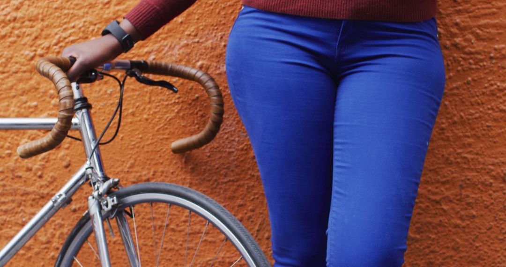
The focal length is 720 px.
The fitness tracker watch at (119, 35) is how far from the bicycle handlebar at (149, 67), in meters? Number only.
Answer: 0.163
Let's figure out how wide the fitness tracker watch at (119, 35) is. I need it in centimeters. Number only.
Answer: 1.9
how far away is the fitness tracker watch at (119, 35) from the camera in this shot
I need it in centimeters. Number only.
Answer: 121.5
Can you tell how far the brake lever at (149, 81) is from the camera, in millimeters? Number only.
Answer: 1334
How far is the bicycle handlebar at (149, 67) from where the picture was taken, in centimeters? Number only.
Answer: 137.0
